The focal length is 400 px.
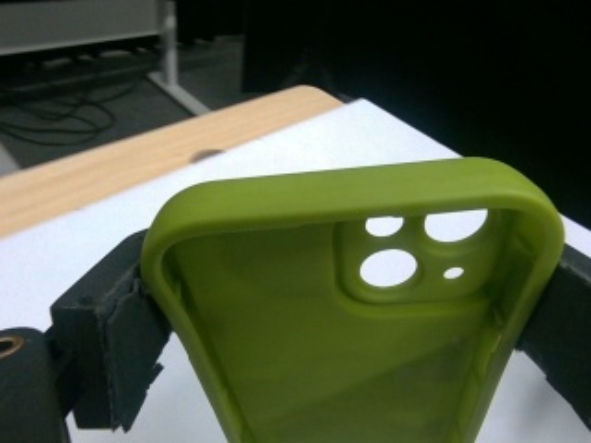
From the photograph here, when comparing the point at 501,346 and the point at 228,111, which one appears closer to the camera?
the point at 501,346

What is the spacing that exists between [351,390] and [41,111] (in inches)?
69.21

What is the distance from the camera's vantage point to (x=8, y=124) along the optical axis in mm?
1414

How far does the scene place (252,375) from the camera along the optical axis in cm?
9.9

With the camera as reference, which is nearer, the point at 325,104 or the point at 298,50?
the point at 325,104

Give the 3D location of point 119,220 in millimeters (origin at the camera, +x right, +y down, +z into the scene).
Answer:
(-143, -1, 325)

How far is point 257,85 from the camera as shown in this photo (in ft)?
5.305

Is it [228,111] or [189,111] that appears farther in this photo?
[189,111]

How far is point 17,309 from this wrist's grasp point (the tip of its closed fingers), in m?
0.244

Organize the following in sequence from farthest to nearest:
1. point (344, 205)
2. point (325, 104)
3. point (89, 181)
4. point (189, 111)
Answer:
point (189, 111), point (325, 104), point (89, 181), point (344, 205)

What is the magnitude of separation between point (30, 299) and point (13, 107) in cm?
157.6

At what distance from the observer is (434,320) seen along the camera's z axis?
0.291 feet

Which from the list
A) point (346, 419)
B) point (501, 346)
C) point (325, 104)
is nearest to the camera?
point (501, 346)

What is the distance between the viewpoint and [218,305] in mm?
85

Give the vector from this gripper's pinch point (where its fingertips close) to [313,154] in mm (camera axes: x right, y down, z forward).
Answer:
(7, -81, 328)

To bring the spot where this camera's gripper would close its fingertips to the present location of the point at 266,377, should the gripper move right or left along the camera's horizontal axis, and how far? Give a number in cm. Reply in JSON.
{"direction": "left", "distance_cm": 1.9}

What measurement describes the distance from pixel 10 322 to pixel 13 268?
0.044 metres

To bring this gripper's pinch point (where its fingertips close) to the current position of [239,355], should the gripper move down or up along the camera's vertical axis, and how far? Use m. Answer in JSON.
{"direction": "down", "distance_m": 0.025}

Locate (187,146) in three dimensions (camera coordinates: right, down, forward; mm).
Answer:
(-120, -84, 448)

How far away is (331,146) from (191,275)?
393mm

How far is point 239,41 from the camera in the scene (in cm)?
231.5

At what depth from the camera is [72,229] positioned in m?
0.310

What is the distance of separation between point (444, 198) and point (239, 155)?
1.192ft

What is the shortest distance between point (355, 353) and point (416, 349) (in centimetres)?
1.4

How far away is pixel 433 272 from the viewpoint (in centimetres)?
8.5

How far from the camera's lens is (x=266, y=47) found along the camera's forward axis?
1.515 meters

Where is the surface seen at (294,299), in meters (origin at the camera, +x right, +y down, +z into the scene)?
(0.000, 0.017, 0.085)
